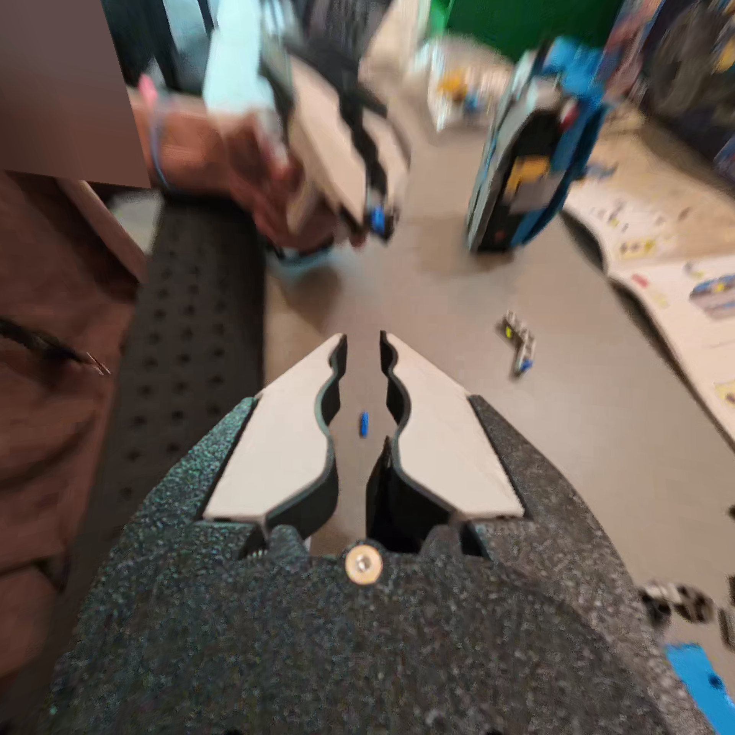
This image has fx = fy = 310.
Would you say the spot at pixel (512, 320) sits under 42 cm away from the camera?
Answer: Yes.
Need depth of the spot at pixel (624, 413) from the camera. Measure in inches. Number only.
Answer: 8.3
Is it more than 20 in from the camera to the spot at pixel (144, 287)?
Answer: No.
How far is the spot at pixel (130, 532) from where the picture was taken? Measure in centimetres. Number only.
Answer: 6.1
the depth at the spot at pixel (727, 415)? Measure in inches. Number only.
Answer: 8.0
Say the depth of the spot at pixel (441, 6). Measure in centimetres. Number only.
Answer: 49.7
